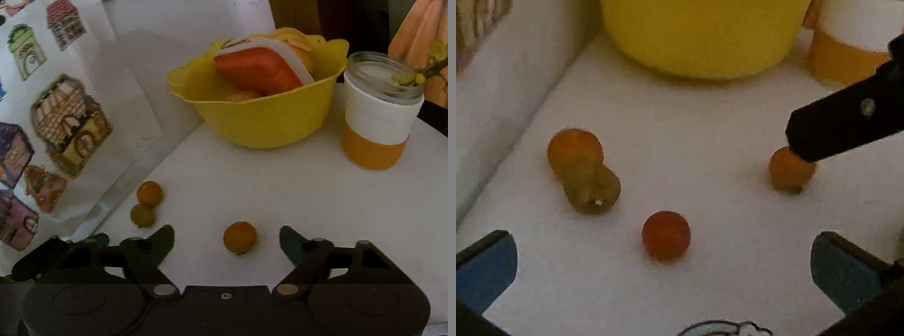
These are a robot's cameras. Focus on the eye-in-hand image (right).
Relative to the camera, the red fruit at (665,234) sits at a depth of 21.4 cm.
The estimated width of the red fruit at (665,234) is 2.4 cm.
